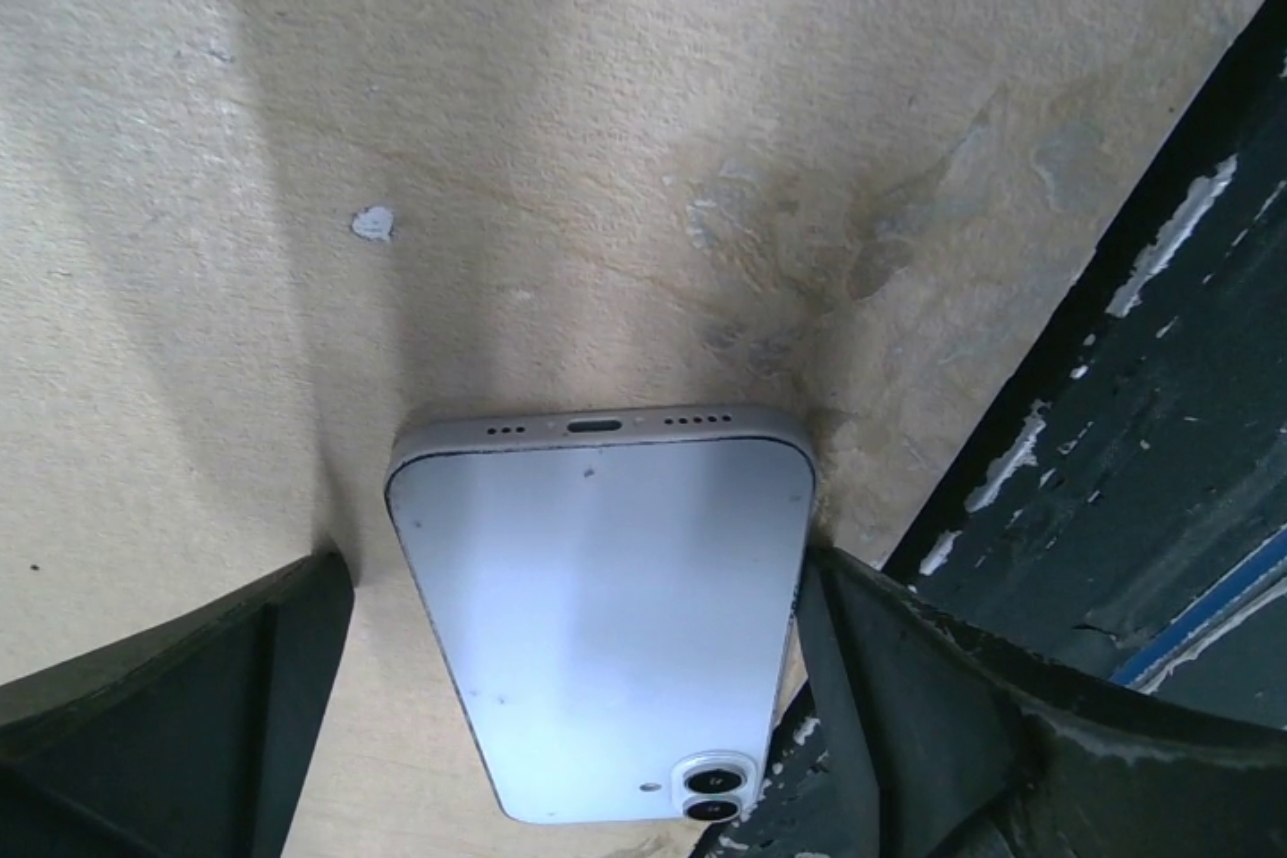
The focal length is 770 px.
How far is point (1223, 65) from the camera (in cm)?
8.9
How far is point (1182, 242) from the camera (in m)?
0.101
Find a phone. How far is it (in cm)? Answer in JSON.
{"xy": [605, 528], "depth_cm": 13.2}
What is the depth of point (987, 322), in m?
0.112
